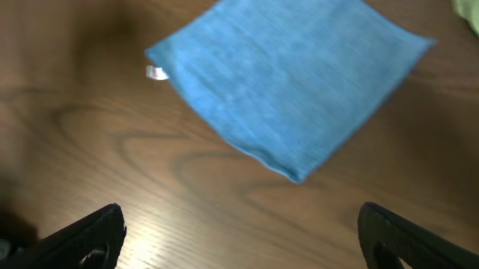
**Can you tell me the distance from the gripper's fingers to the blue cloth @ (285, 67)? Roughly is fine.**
Roughly 30 cm.

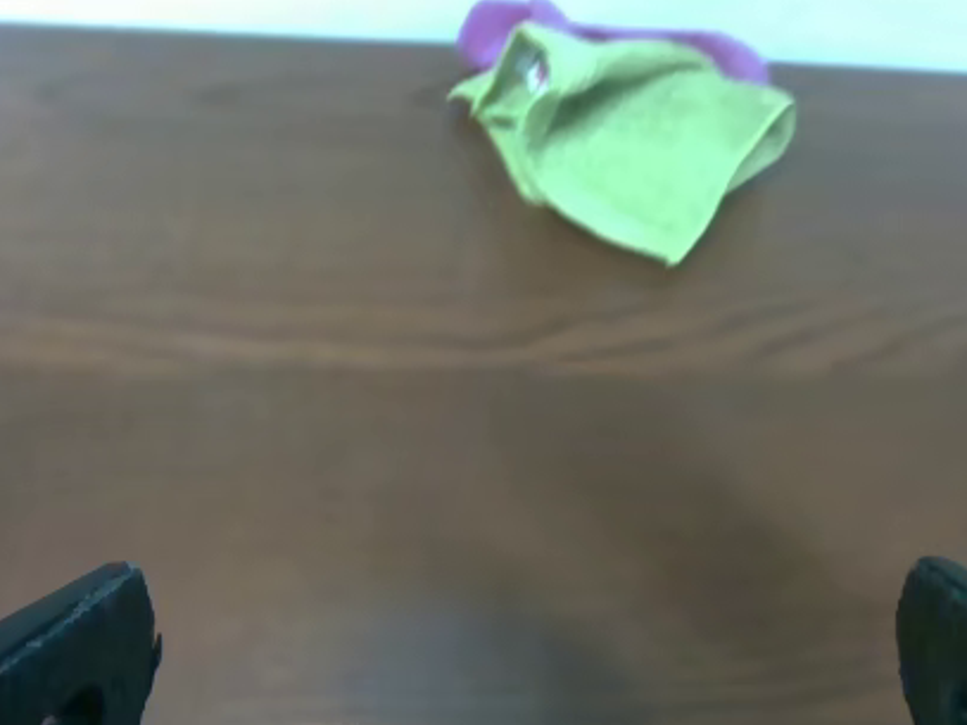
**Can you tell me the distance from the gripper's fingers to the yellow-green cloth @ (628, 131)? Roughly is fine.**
Roughly 37 cm.

